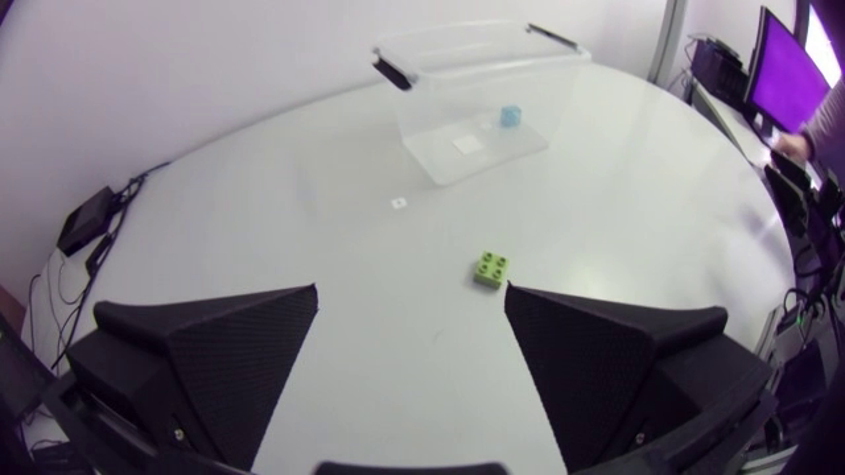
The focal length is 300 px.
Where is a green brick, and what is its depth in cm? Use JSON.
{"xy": [493, 268], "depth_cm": 31.8}
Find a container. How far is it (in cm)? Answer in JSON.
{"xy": [478, 98], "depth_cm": 32.9}
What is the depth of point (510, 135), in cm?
41.4
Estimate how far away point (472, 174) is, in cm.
43.5
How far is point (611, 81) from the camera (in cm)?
66.5
